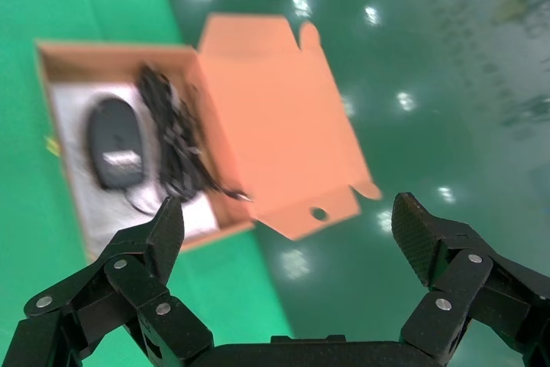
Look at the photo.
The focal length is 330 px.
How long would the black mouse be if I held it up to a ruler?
10.9 centimeters

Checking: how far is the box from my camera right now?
42.3 centimeters

